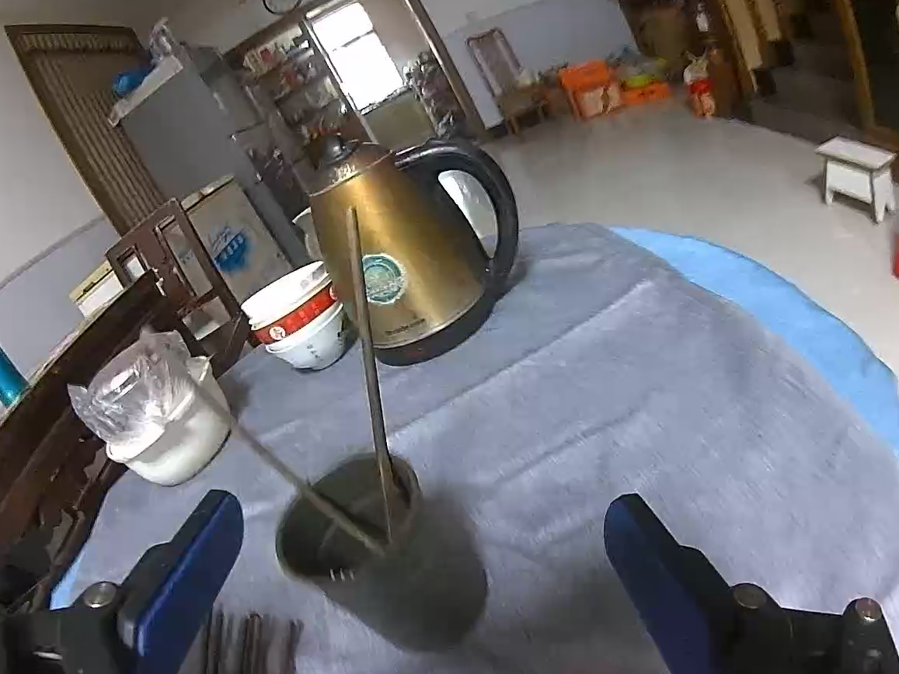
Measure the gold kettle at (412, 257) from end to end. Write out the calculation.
True size ≈ 21.7 cm
Endpoints: (411, 364), (415, 148)
Size in pixels = sqrt((415 - 411)^2 + (364 - 148)^2) = 216 px
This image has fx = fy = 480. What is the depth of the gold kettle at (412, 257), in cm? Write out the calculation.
Depth = focal length * true size / size in pixels = 480 * 21.7 / 216 = 48.2 cm
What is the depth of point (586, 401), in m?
0.343
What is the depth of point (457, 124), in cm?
435.0
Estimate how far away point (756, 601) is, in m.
0.061
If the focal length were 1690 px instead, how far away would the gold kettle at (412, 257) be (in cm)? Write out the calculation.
Depth = focal length * true size / size in pixels = 1690 * 21.7 / 216 = 169.8 cm
